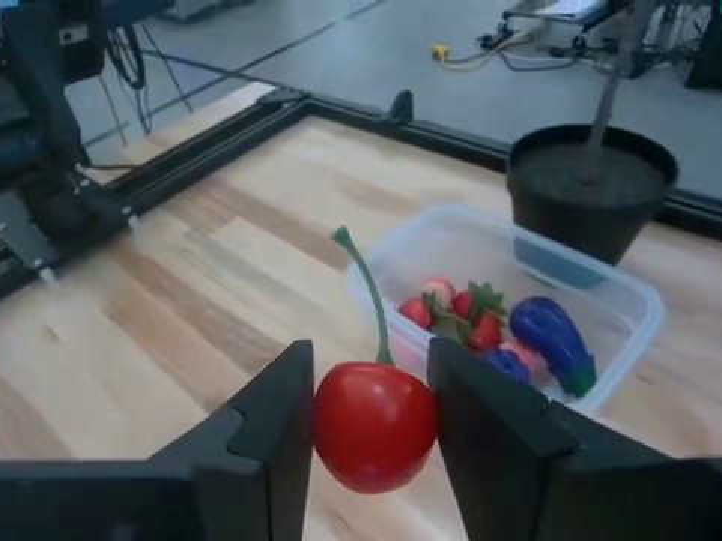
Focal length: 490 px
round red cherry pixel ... x=375, y=426
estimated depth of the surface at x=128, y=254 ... 0.514 meters
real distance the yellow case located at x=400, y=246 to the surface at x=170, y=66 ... not in view
